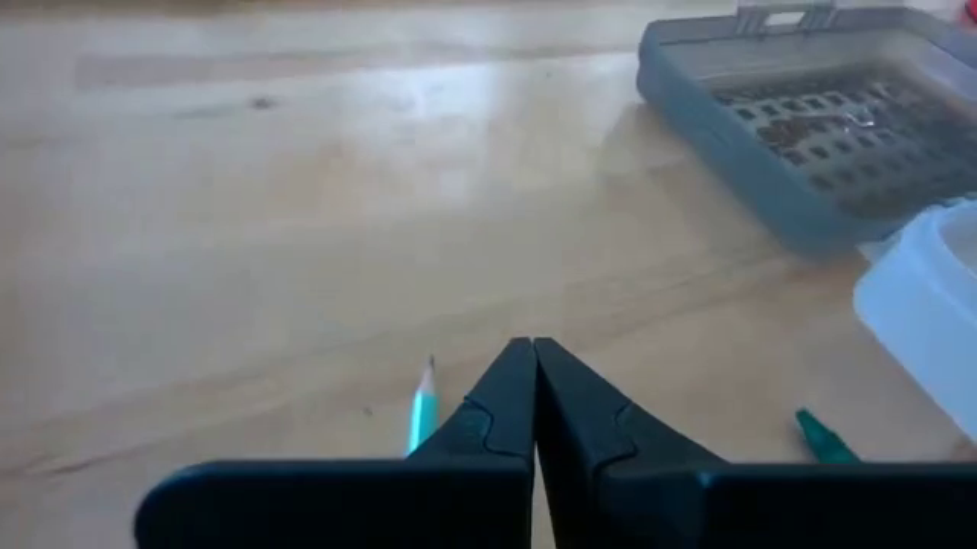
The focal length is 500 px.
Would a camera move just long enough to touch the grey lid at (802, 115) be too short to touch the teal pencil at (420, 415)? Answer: No.
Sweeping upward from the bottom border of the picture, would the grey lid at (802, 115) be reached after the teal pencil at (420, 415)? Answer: Yes.
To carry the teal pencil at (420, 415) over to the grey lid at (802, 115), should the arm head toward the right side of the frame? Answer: Yes.
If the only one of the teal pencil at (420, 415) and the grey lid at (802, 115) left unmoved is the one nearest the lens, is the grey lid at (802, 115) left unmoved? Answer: No.
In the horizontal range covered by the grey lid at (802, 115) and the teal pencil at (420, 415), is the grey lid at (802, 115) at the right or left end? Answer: Right.
